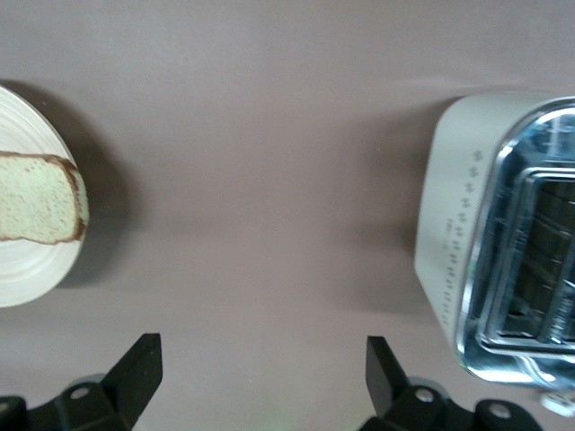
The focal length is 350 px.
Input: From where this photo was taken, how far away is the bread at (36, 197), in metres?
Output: 0.449
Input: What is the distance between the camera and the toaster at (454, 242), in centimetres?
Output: 31.1
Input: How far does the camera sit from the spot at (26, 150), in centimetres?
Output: 45.0
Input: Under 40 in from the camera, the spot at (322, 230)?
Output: Yes.
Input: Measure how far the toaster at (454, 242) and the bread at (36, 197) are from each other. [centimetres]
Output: 50.0
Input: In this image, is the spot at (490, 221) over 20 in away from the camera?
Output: No.
